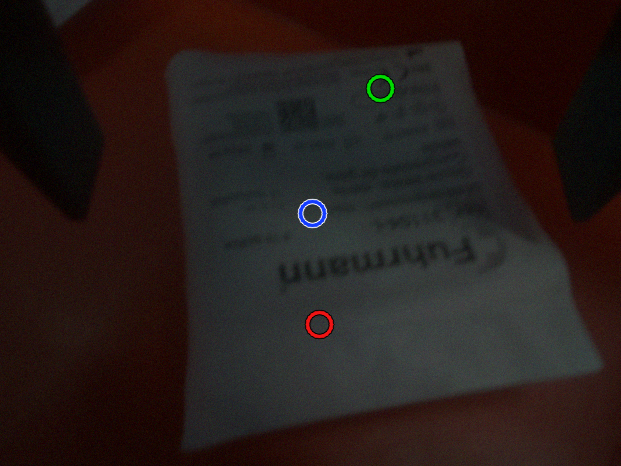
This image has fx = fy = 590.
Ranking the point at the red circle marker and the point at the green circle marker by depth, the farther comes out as the point at the green circle marker.
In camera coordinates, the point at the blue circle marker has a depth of 11.3 cm.
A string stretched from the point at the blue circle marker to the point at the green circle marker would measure 3.6 cm.
